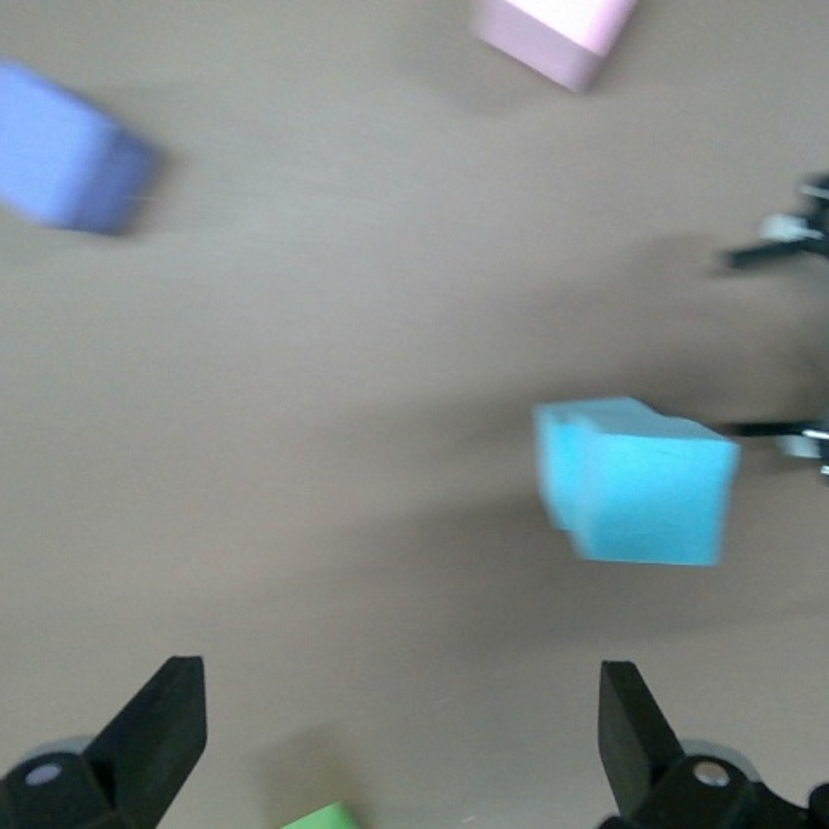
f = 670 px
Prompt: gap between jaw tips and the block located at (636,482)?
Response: 0.152 meters

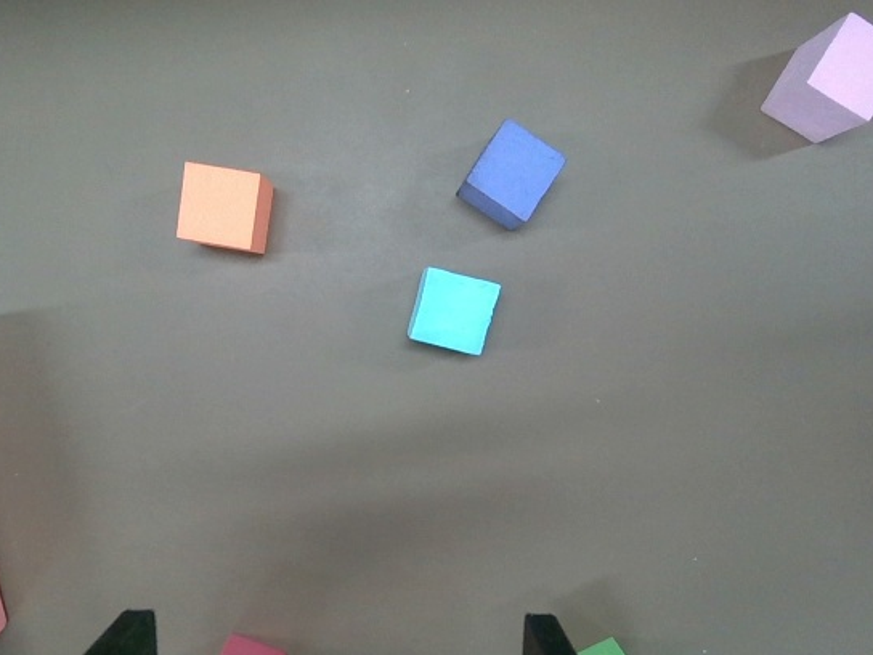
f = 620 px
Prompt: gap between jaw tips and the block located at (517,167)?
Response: 0.412 meters

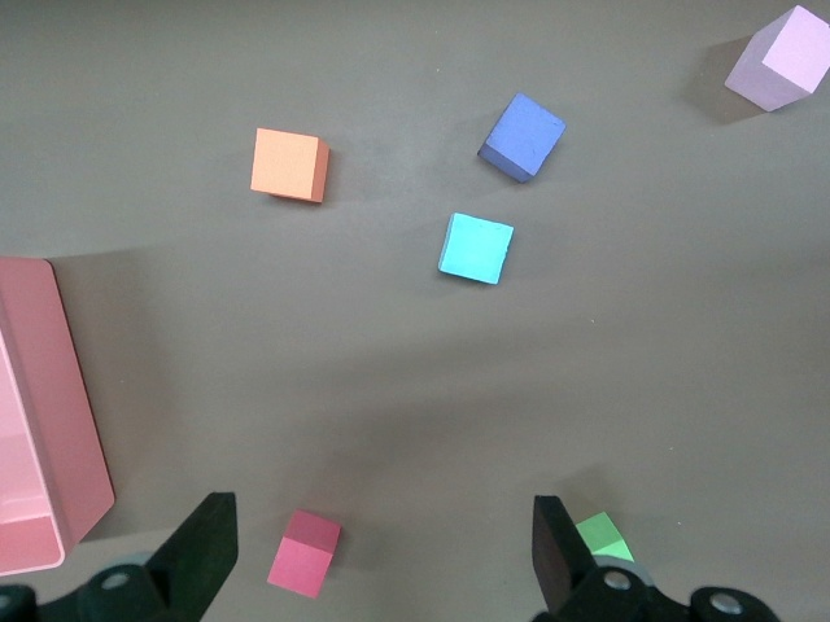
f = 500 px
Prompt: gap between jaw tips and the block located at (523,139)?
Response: 0.408 meters

